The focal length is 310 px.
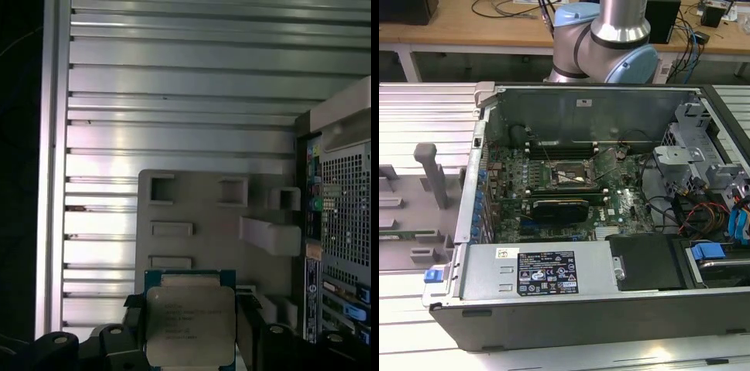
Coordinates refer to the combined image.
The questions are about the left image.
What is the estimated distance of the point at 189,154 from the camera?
43.1 cm

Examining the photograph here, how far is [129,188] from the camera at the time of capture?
421 mm

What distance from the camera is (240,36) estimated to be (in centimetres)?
44.2

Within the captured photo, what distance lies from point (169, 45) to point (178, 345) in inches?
15.83

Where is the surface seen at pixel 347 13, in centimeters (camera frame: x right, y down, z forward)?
(23.7, -25.2, 45.7)

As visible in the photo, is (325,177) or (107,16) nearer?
(325,177)

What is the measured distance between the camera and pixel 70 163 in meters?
0.416

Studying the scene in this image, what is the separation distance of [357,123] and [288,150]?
0.424 feet

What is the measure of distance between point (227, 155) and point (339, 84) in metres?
0.194

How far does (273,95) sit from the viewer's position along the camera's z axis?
1.450ft

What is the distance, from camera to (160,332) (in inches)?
5.42

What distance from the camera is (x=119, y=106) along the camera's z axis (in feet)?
1.394

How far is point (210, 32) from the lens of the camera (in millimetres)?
439

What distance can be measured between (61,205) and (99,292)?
13.1 centimetres

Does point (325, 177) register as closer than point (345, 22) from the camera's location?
Yes

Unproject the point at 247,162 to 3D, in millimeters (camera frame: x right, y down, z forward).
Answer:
(86, -33, 435)
